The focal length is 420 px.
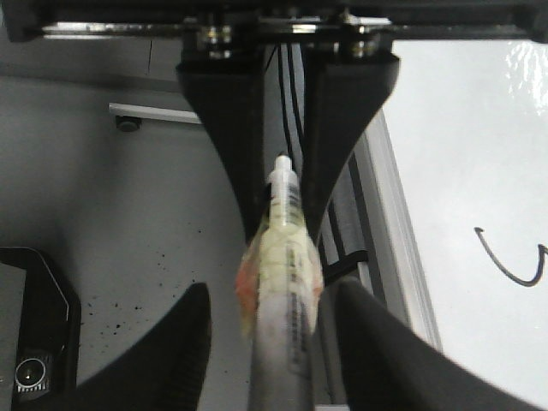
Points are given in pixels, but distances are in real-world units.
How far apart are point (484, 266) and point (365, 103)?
221 millimetres

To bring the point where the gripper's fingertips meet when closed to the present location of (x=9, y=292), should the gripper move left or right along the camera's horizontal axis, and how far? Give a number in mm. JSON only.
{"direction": "left", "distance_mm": 457}

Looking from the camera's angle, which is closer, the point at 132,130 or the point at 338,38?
the point at 338,38

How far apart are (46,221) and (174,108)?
48.5cm

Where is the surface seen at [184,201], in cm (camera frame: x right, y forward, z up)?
(-26.3, 118.5, -1.5)

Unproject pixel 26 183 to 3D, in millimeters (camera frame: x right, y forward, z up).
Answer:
(-631, 1062, 32)

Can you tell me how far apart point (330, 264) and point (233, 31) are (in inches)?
15.91

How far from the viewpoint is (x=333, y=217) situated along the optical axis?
19.26 inches

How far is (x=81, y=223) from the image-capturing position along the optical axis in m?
1.065

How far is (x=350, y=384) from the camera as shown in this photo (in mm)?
103

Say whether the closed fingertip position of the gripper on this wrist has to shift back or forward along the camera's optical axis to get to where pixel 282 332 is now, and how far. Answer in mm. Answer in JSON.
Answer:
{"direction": "back", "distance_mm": 22}

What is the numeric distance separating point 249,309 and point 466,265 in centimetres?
23.0

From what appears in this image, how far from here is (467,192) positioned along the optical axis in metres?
0.309

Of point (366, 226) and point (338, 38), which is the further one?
point (366, 226)

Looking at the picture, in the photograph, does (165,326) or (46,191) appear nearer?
(165,326)

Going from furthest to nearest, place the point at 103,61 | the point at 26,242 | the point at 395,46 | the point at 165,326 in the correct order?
the point at 103,61 > the point at 26,242 > the point at 395,46 > the point at 165,326

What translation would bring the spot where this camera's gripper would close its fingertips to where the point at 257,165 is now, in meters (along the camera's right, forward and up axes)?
(-0.007, 0.013, 0.041)

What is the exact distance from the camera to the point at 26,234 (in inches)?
39.68

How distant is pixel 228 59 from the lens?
0.113 m

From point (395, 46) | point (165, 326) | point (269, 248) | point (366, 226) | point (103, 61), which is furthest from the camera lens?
point (103, 61)

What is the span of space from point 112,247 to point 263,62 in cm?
104.6

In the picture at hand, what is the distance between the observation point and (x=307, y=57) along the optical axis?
0.111m

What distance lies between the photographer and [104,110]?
48.54 inches

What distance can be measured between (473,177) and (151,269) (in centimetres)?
91.3

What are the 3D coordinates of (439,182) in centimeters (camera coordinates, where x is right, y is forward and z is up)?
(12.4, 32.3, 1.0)

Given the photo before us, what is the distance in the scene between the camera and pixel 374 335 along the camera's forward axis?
0.084m

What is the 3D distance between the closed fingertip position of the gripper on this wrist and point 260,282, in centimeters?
1.1
